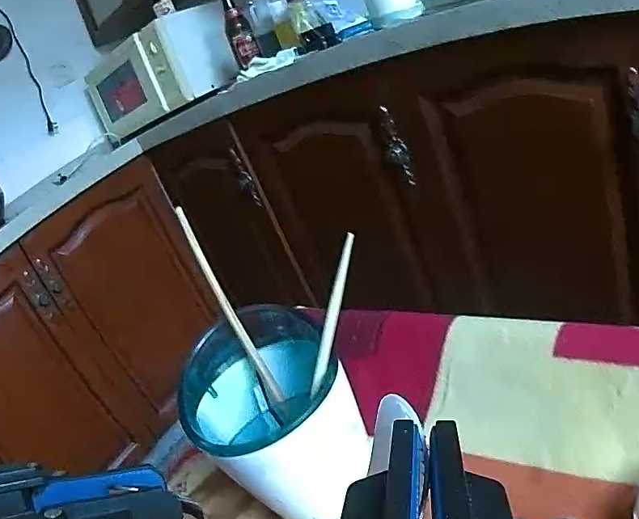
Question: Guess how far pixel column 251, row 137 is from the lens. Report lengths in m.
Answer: 1.023 metres

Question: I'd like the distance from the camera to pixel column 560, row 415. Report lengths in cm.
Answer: 31.1 centimetres

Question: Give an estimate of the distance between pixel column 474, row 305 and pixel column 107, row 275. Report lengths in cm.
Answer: 91.2 centimetres

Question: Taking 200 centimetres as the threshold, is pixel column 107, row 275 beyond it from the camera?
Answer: No

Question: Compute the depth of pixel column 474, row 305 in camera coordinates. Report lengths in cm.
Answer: 91.7 centimetres

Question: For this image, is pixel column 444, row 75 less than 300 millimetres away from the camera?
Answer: No

